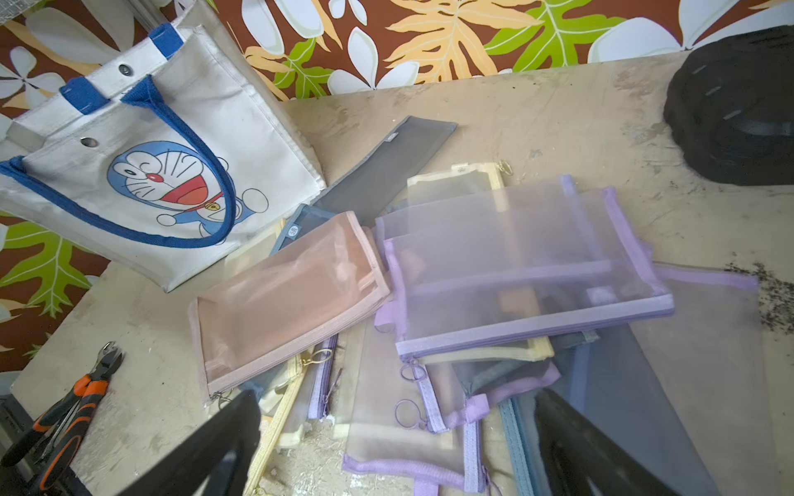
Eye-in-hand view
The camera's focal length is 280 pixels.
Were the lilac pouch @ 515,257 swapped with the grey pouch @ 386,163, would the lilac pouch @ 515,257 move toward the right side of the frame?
no
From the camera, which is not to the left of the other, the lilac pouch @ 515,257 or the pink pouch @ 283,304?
the lilac pouch
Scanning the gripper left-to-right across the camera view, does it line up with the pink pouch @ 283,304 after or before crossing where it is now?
before
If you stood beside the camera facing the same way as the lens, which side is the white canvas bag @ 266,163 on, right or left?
left
